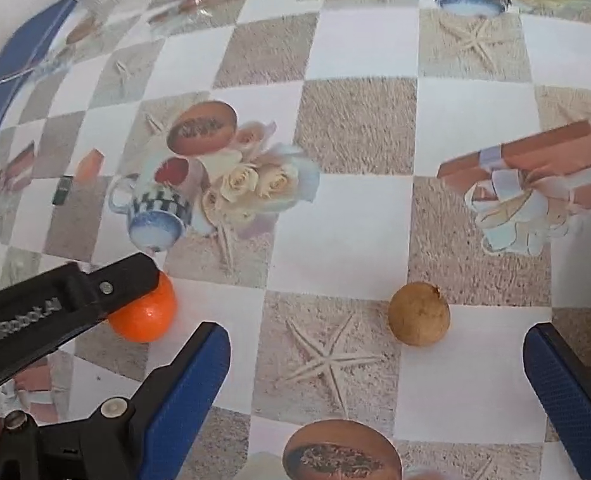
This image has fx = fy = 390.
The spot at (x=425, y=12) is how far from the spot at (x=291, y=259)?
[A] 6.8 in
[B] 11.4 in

A

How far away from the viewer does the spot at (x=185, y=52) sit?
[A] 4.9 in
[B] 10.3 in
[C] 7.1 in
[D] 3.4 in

B

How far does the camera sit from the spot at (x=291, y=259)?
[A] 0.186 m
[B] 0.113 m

A

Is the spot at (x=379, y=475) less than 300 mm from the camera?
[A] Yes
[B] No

A

